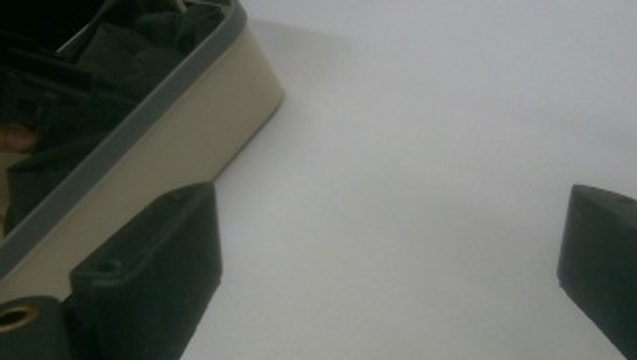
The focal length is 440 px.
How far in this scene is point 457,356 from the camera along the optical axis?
0.208m

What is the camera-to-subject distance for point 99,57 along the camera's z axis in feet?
1.129

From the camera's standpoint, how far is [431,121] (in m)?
0.299

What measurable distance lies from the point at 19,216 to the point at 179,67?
0.455ft

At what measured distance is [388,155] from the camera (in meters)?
0.298

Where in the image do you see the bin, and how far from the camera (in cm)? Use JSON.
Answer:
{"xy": [173, 123], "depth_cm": 31.0}

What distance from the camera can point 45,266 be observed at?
0.282 meters

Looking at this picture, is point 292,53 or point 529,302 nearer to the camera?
point 529,302

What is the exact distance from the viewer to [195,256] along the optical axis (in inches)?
3.37

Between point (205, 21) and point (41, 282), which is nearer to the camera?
point (41, 282)

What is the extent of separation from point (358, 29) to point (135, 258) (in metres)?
0.367

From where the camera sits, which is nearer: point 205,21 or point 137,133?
point 137,133

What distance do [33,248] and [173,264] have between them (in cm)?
24.1

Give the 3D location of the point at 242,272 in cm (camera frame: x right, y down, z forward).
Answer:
(-5.0, 6.1, 29.5)

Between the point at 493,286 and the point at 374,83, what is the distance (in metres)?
0.188

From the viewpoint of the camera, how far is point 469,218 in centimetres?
24.6

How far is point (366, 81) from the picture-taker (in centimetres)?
35.1

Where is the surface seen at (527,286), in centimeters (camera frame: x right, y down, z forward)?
(10.4, 5.3, 21.1)

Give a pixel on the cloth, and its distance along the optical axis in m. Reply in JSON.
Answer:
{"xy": [129, 45], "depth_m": 0.347}
